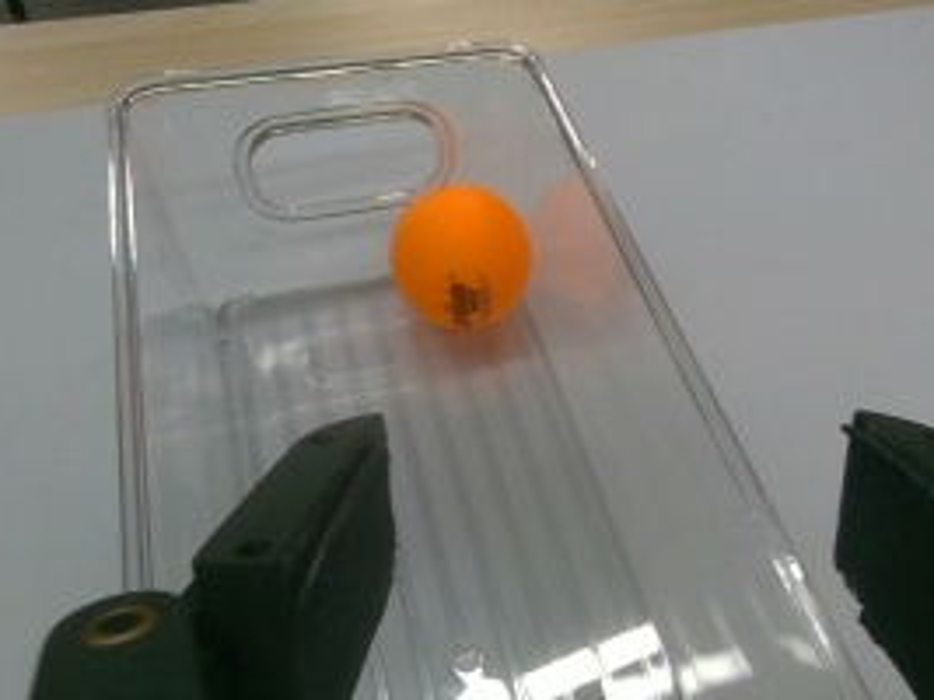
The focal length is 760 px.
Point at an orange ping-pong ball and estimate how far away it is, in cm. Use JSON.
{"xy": [463, 250], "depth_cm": 20.3}
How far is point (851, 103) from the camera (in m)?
0.313
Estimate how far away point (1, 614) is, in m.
0.181
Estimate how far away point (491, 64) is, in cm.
19.3
